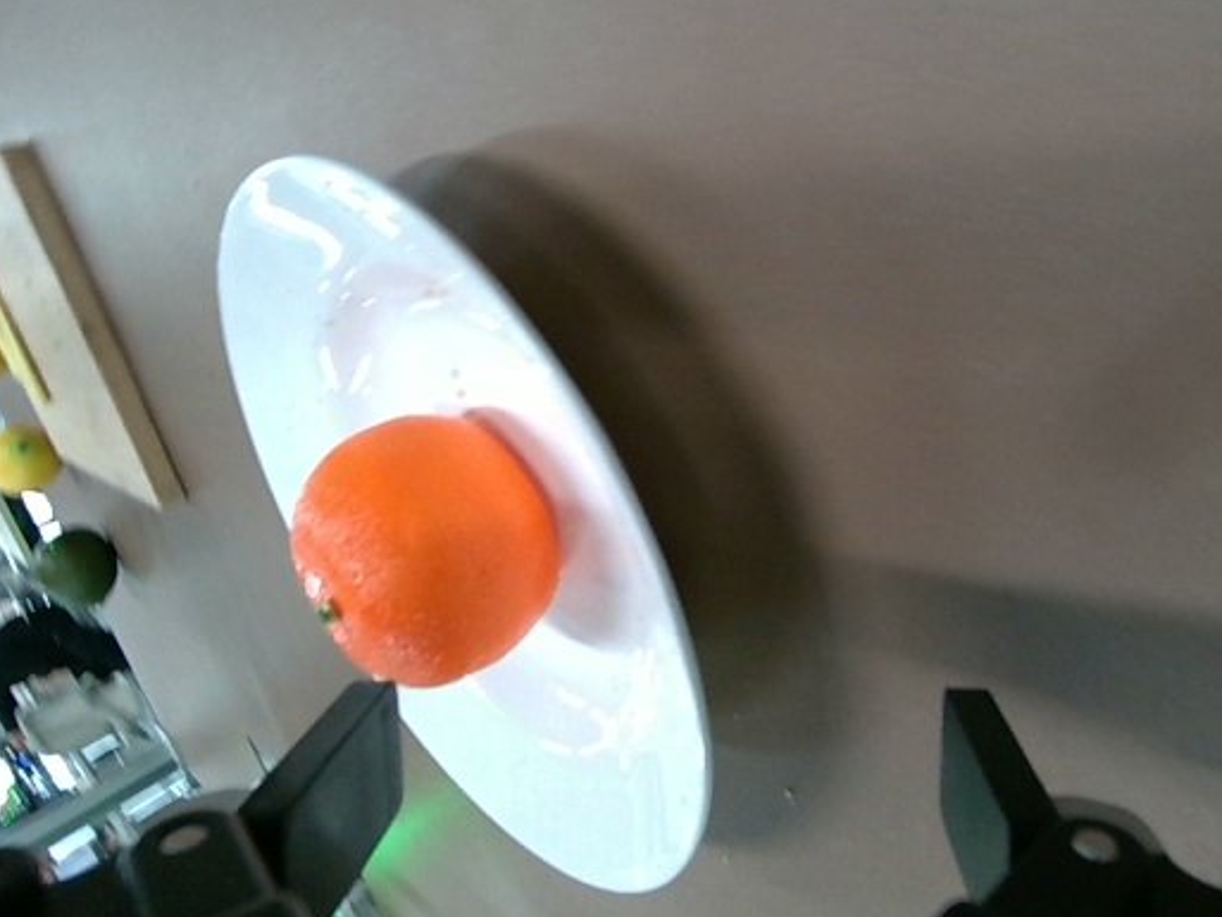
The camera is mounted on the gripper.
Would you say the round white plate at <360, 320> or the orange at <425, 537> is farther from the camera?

round white plate

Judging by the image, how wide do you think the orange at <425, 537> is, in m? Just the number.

0.06

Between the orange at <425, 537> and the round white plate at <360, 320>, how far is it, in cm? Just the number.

9

